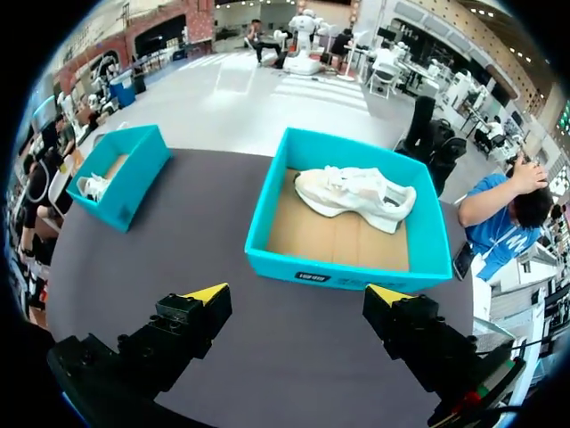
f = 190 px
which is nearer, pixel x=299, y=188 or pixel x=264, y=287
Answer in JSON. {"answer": "pixel x=264, y=287"}
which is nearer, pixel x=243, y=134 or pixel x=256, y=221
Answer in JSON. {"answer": "pixel x=256, y=221"}
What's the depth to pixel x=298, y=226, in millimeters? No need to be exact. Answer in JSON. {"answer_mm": 427}
